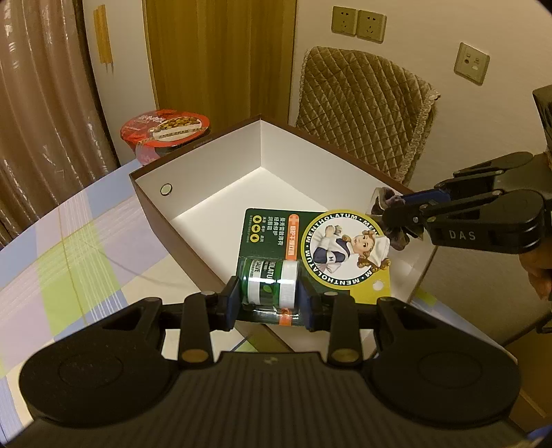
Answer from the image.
[request] Does the spot at pixel [222, 50] fall at a range of less than 230 mm from the camera?
[reply] nope
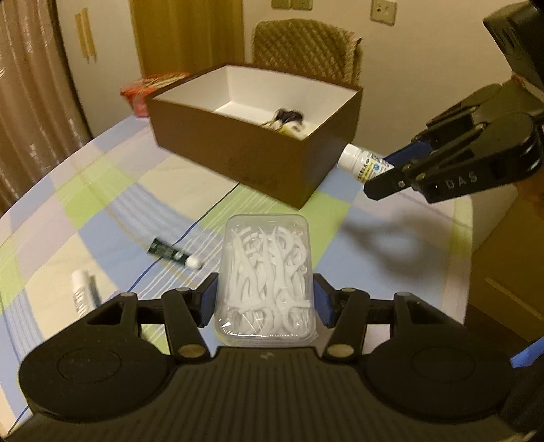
[request] Does the spot at pixel [228, 331] fall at a range of less than 200 mm from the camera?
[reply] yep
